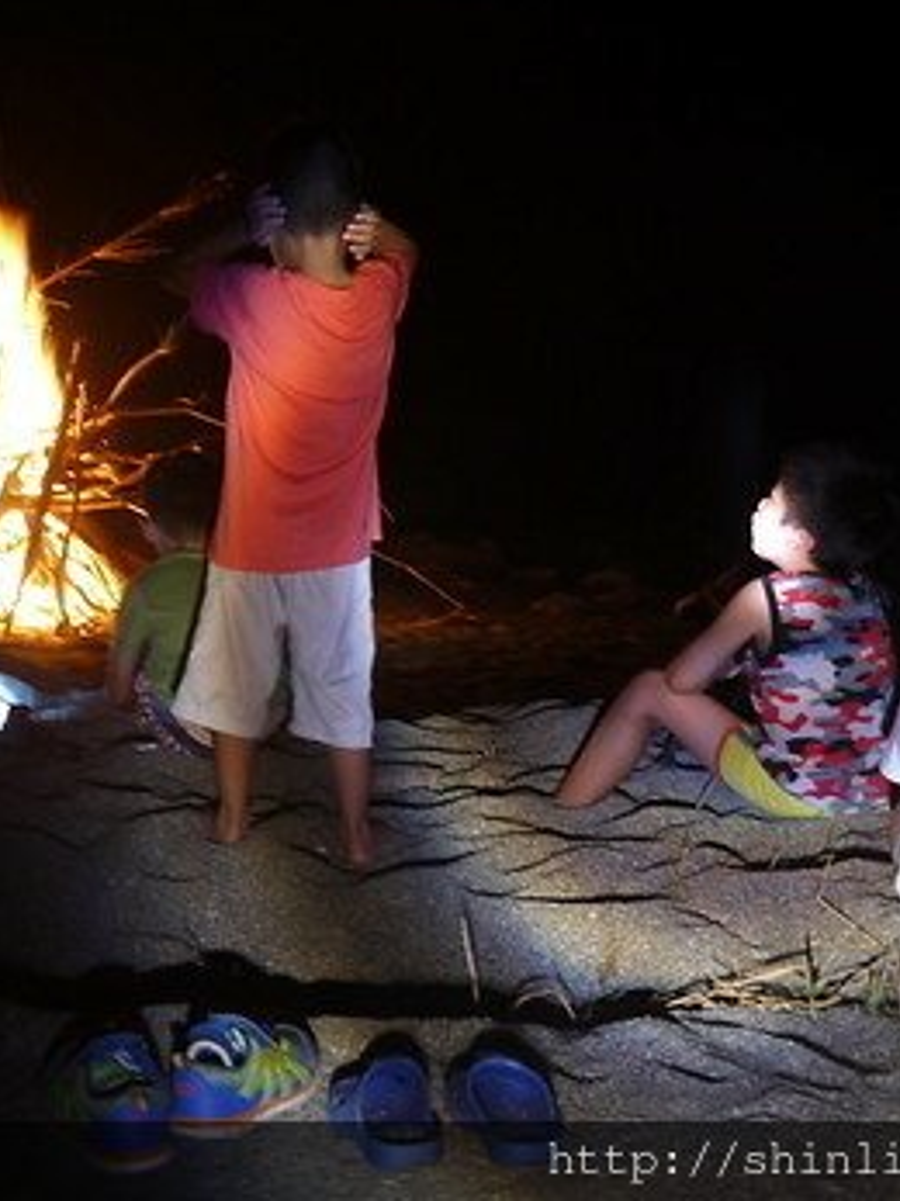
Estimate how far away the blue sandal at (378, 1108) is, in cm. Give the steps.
Edge pixels: (385, 1048), (385, 1168)
Actual size ≈ 22.1 cm
Size in pixels = 1168 - 1048 = 120 px
Focal length ≈ 1590 px
Distance from the camera = focal length * actual size / size in pixels = 1590 * 22.1 / 120 = 292.8 cm
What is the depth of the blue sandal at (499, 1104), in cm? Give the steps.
Edge pixels: (505, 1046), (505, 1163)
Actual size ≈ 21.9 cm
Size in pixels = 1163 - 1046 = 117 px
Distance from the camera = focal length * actual size / size in pixels = 1590 * 21.9 / 117 = 297.6 cm
